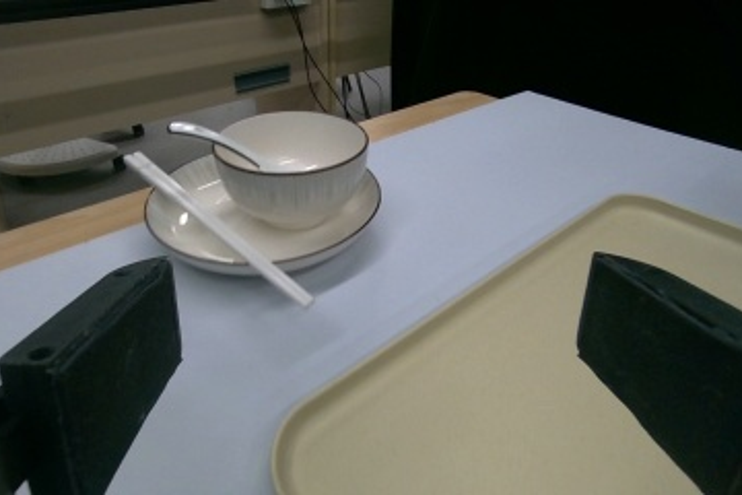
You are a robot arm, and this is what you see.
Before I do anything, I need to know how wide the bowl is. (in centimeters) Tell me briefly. Around 10.3 cm across.
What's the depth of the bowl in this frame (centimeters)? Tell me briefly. 29.6 cm from the camera.
